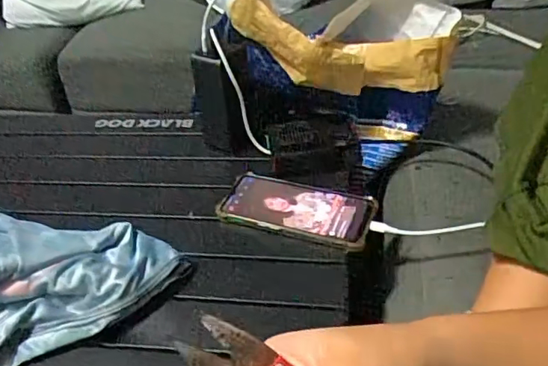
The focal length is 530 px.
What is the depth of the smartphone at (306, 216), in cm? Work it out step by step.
Edges: (227, 194), (370, 227)
Real span across the view ≈ 16.3 cm
Span in pixels = √((370 - 227)² + (227 - 194)²) = 147 px
Distance = focal length × real span / span in pixels = 530 × 16.3 / 147 = 58.8 cm
